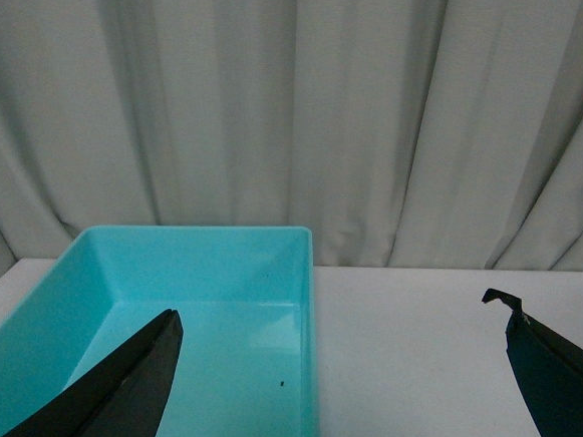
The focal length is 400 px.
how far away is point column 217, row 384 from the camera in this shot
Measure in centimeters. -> about 37.4 centimeters
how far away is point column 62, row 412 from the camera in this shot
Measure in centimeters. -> about 6.6 centimeters
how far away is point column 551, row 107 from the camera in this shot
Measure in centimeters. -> about 40.3 centimeters
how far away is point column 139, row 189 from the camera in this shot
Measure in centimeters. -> about 45.5 centimeters
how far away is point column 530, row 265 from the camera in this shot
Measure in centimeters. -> about 52.3 centimeters
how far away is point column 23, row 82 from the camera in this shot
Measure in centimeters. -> about 40.7 centimeters
